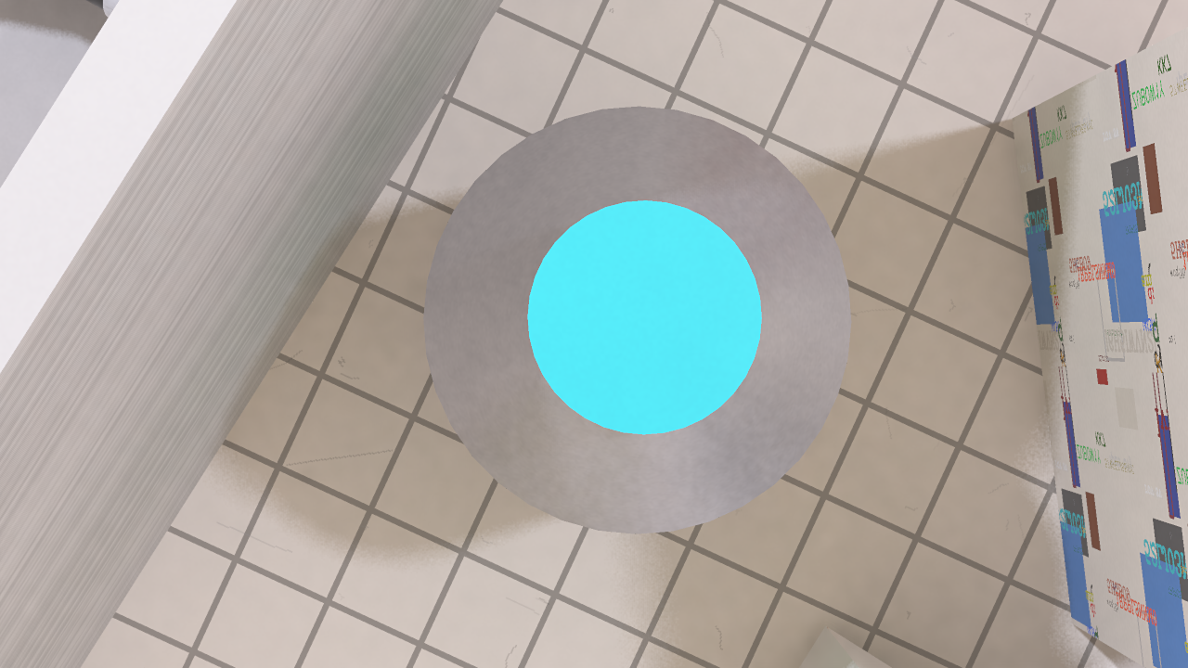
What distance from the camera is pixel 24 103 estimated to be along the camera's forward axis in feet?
1.183

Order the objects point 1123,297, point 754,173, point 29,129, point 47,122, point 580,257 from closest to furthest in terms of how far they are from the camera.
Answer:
point 47,122, point 580,257, point 754,173, point 1123,297, point 29,129

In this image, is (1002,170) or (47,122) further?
(1002,170)

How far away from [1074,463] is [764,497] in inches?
2.37

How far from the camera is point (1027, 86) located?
0.363 meters

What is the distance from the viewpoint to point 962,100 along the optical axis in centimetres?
36.3

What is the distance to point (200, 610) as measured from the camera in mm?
363

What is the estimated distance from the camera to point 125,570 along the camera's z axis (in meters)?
0.345

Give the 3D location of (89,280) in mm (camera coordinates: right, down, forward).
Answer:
(-56, -6, 204)

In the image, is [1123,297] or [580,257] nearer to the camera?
[580,257]

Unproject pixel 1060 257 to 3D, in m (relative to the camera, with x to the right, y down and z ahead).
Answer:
(0.086, -0.014, 0.338)

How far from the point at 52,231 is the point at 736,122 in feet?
0.633

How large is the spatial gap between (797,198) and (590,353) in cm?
5.3

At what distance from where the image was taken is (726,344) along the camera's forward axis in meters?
0.234

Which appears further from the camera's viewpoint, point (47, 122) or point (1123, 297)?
point (1123, 297)

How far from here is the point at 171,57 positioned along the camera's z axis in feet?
0.635

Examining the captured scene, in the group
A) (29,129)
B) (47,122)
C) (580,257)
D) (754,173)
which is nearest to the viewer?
(47,122)

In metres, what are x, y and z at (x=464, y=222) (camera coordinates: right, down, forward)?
(-0.019, -0.017, 0.270)

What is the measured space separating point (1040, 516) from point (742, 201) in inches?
5.31

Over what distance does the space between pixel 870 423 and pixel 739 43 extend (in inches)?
3.15

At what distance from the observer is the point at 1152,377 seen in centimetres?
29.1

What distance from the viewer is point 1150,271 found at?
28.5 centimetres

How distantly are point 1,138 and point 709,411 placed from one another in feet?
0.620
